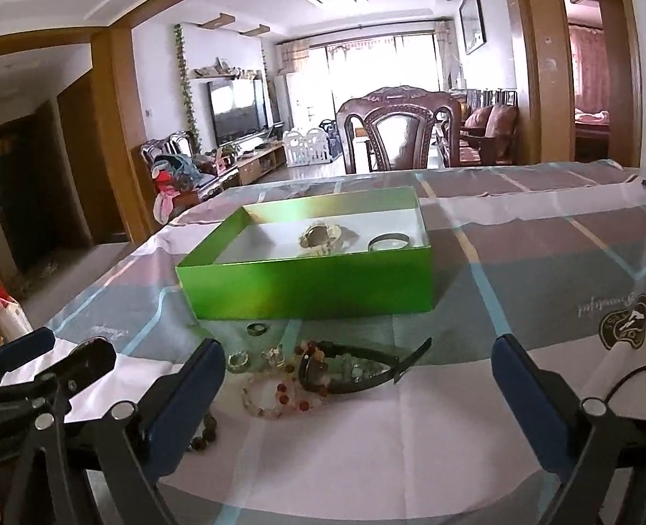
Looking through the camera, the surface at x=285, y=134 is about 197.4in away.
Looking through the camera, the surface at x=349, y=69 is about 204.1in away.
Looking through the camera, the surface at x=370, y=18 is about 179.6in away.
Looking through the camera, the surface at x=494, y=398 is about 8.4in away.
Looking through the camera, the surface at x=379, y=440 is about 8.2in away.
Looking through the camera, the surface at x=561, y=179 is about 23.4in away.
